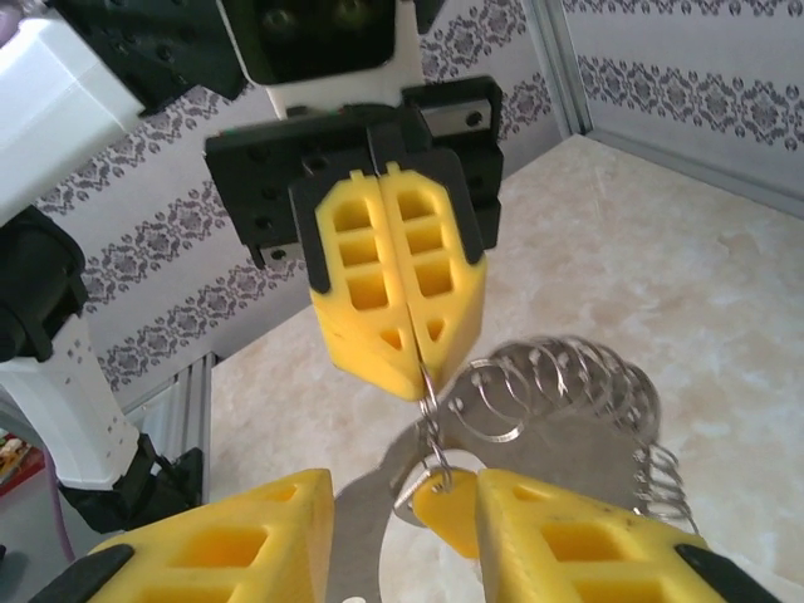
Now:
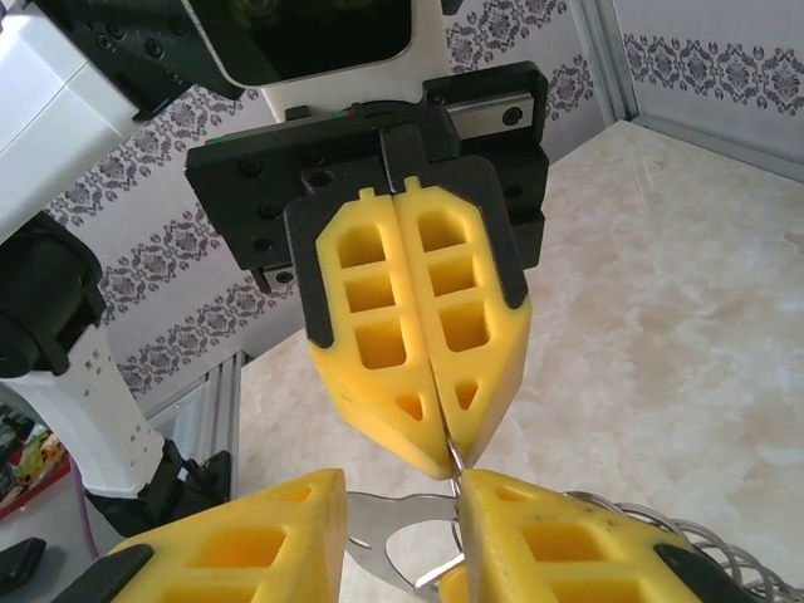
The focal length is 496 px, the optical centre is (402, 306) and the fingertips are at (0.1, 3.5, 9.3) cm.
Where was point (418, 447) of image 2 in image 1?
[398, 371]
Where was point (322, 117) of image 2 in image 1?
[319, 115]
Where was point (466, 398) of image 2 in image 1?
[436, 333]
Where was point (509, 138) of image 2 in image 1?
[471, 138]
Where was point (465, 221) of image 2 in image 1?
[435, 198]
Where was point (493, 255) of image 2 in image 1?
[456, 223]
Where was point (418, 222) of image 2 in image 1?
[398, 198]
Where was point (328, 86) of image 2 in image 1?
[324, 89]
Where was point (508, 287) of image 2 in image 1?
[468, 248]
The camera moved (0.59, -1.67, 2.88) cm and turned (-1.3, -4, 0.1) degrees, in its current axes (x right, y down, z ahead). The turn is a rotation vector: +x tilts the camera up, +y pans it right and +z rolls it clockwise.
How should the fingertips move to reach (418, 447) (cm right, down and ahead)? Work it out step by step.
Same point in image 1: (398, 371)
Lens distortion: small
Corrected for the turn = (398, 371) rotated by (1.3, 4, -0.1) degrees = (433, 360)
Parallax in y = 360 − 447 = -87 px
Pixels from centre = 360 − 306 = 54 px
Depth = (focal length × move down − pixels from centre × move ahead) ÷ parallax = (496 × (-1.67) − 54 × 2.88) ÷ (-87) = (-828.32 − 155.52) ÷ (-87) = -983.84 ÷ (-87) = 11.3 cm
Right of the camera = (x − centre x) × depth ÷ focal length = (418 − 402) × 11.3 ÷ 496 = 0.4 cm
Down from the camera = (y − centre y) × depth ÷ focal length = (447 − 306) × 11.3 ÷ 496 = 3.2 cm
From the fingertips = (right, down, depth) − fingertips = (0.4, 3.2, 11.3) − (0.1, 3.5, 9.3) = (0.3, -0.3, 2.0) cm
Between the fingers? no
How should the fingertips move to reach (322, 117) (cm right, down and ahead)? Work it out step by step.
Same point in image 1: (319, 115)
Lens distortion: small
Corrected for the turn = (319, 115) rotated by (1.3, 4, -0.1) degrees = (353, 104)
Parallax in x = 353 − 322 = 31 px
Pixels from centre = 353 − 402 = -49 px
Depth = (focal length × move right − pixels from centre × move ahead) ÷ parallax = (496 × 0.59 − (-49) × 2.88) ÷ 31 = (292.64 − (-141.12)) ÷ 31 = 433.76 ÷ 31 = 14.0 cm
Right of the camera = (x − centre x) × depth ÷ focal length = (322 − 402) × 14.0 ÷ 496 = -2.3 cm
Down from the camera = (y − centre y) × depth ÷ focal length = (117 − 306) × 14.0 ÷ 496 = -5.3 cm
From the fingertips = (right, down, depth) − fingertips = (-2.3, -5.3, 14.0) − (0.1, 3.5, 9.3) = (-2.4, -8.8, 4.7) cm
Between the fingers? no
